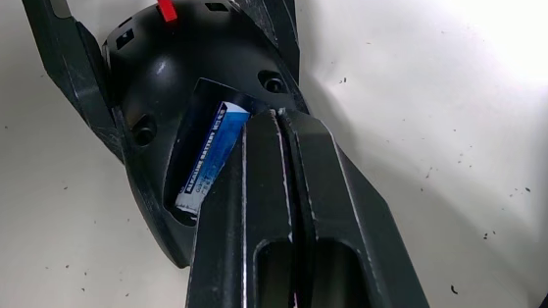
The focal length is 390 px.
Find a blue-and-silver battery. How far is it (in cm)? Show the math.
Position in the image: (211, 154)
Opposite edges: (184, 211), (237, 105)
Size in the image = √((237 - 184)² + (211 - 105)²) = 119 px
Real size ≈ 3.3 cm
Distance = focal length × real size / size in the image = 390 × 3.3 / 119 = 10.8 cm
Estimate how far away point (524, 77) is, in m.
0.137
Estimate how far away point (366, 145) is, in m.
0.127
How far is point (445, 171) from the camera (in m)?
0.120
